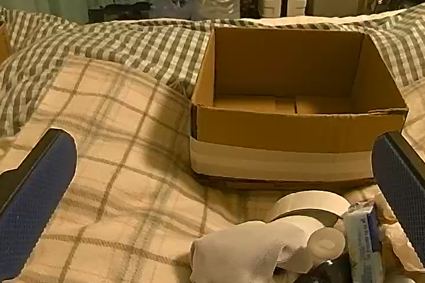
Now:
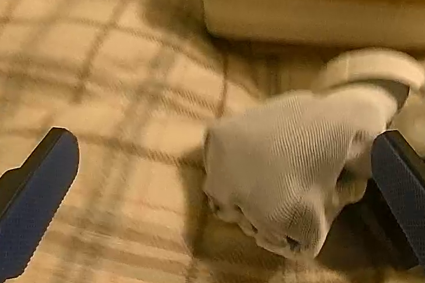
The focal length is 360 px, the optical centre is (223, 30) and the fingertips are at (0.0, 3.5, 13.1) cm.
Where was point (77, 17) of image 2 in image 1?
[95, 156]
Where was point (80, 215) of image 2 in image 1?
out of view
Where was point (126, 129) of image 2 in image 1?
[137, 240]
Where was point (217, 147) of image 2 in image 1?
[199, 254]
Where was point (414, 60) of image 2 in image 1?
[340, 196]
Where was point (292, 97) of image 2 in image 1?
[249, 223]
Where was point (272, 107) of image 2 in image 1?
[236, 229]
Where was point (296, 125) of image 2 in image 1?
[248, 241]
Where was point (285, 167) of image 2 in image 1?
[241, 265]
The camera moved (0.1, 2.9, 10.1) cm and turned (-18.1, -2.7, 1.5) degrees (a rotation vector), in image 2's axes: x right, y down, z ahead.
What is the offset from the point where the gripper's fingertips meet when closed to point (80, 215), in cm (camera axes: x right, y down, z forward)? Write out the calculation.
Match in image 1: out of view, so can't triangulate
Depth ≈ 13.8 cm
Right of the camera ≈ -6.4 cm
Down from the camera ≈ 8.3 cm
Offset = (right, down, depth) − fingertips = (-6.4, 8.3, 13.8) − (0.0, 3.5, 13.1) = (-6.4, 4.8, 0.7) cm
Between the fingers? no
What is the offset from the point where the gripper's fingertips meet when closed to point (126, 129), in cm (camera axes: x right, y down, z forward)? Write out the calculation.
Match in image 1: (137, 240)
Lens distortion: too large to triangulate
Depth ≈ 18.3 cm
Right of the camera ≈ -5.2 cm
Down from the camera ≈ 5.3 cm
Offset = (right, down, depth) − fingertips = (-5.2, 5.3, 18.3) − (0.0, 3.5, 13.1) = (-5.2, 1.8, 5.2) cm
Between the fingers? no
